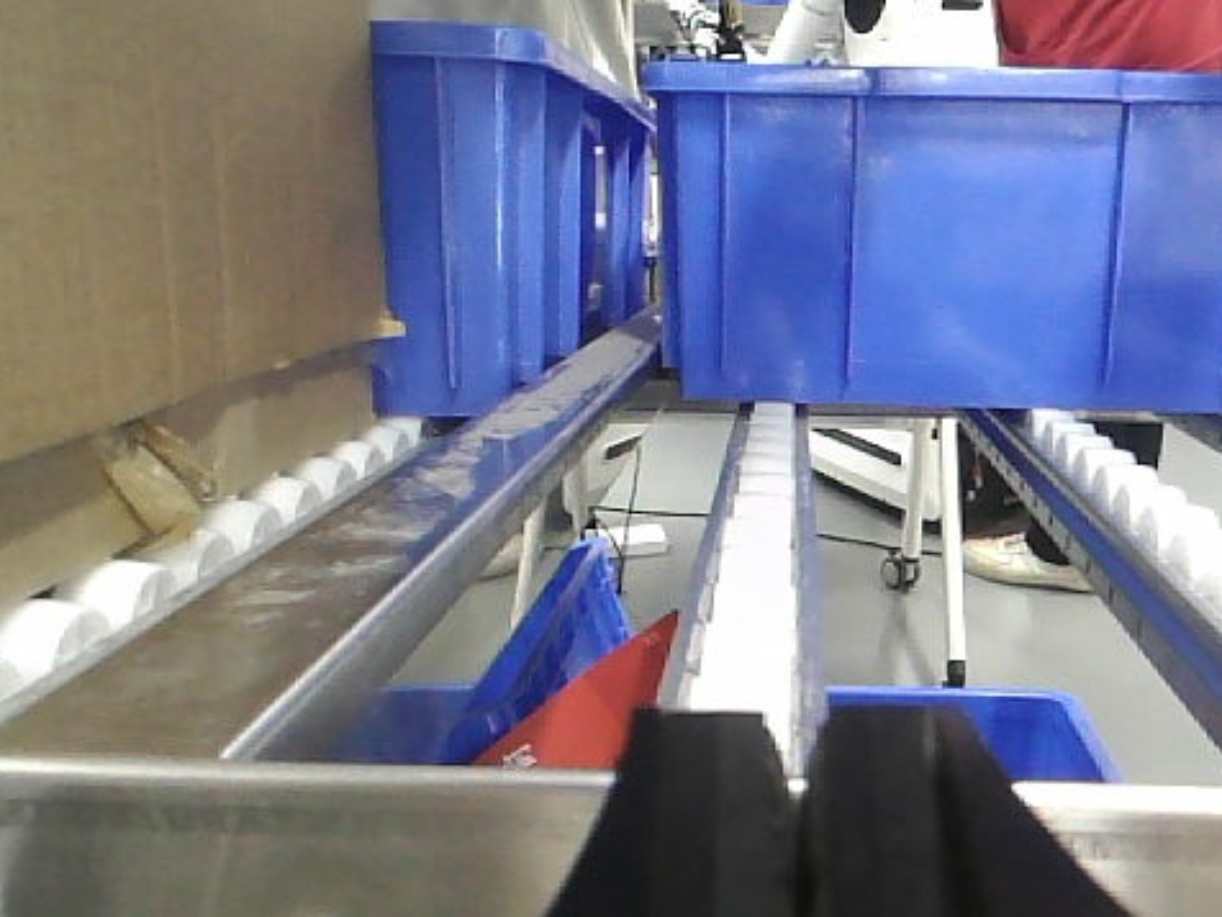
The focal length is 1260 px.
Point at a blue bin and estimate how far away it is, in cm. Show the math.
Pixel: (917, 235)
Opposite edges: (987, 404), (995, 71)
Size in pixels = √((995 − 987)² + (404 − 71)²) = 333 px
Actual size ≈ 17.6 cm
Distance from the camera = focal length × actual size ÷ size in pixels = 1260 × 17.6 ÷ 333 = 66.6 cm
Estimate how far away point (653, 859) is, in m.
0.089
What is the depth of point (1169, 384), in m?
0.694
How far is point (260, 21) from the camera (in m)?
0.431
